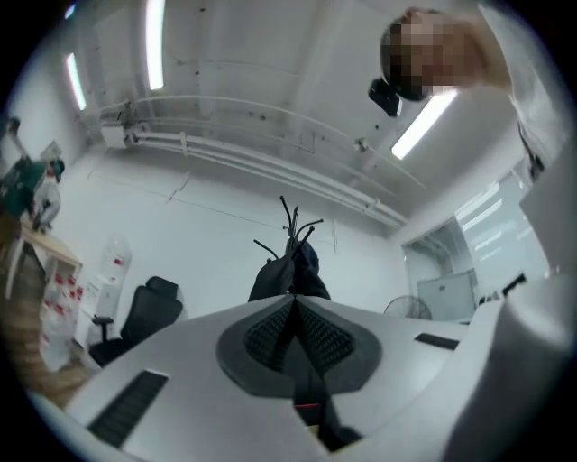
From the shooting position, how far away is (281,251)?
1.686 metres

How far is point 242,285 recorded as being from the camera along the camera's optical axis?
52.31 inches

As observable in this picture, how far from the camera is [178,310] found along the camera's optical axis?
0.923 metres

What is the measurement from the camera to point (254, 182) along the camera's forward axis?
82.72 inches

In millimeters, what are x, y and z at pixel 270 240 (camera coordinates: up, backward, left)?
(-132, -1707, 258)

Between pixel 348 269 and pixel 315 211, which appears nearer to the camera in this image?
pixel 348 269

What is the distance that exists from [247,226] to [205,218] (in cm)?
55.3

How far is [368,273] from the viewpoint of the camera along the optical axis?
1956mm

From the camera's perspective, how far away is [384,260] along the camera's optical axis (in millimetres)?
2225

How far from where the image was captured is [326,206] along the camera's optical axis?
2.373 metres

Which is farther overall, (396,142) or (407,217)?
(407,217)

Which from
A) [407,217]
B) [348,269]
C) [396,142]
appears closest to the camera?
[396,142]

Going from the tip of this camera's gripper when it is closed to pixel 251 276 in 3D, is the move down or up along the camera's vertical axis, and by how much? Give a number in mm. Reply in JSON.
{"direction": "down", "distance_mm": 455}

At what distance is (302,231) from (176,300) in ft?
5.619

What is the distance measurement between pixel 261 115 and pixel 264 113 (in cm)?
7.4

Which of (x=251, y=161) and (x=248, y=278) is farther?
(x=251, y=161)

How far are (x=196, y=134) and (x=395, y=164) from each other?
3394 millimetres

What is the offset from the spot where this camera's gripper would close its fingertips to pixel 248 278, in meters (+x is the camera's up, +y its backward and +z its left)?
(-0.470, -1.279, 0.461)

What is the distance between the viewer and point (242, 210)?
1788mm

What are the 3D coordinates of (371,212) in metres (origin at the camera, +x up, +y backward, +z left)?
(0.295, -2.067, -1.364)

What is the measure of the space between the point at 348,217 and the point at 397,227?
106.1cm

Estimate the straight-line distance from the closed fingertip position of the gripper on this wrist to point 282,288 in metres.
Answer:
0.299

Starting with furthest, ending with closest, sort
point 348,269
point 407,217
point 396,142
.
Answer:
point 407,217 > point 348,269 > point 396,142

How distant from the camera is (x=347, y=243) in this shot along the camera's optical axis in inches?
83.52

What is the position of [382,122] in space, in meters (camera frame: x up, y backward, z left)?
(1.773, -1.622, -1.515)

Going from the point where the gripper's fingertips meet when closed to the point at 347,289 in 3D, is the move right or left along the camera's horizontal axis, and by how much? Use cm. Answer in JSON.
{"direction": "right", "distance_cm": 78.1}

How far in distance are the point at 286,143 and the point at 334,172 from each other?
119.2 cm
